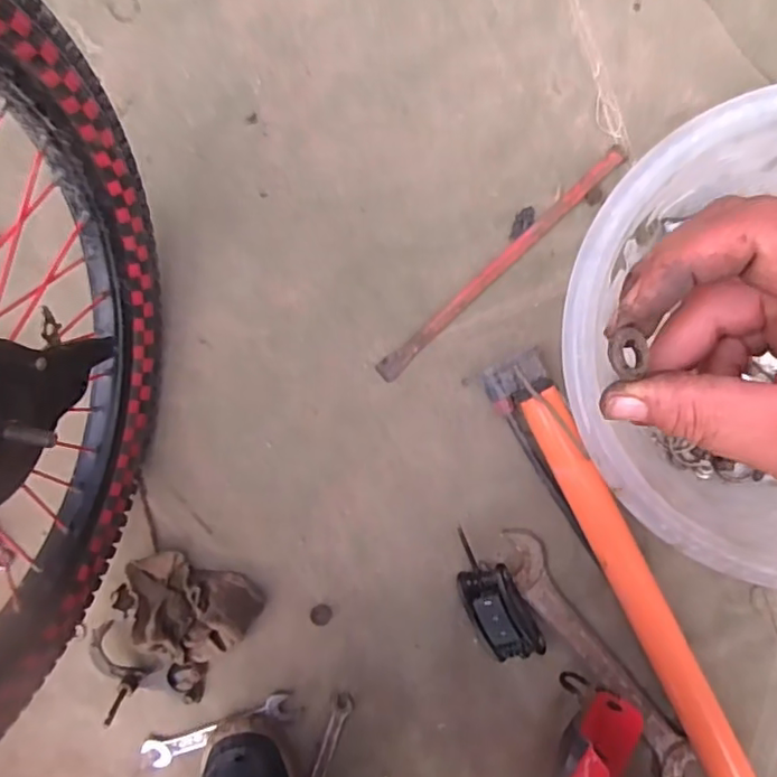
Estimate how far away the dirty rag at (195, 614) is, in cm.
59.1
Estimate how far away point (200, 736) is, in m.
0.61
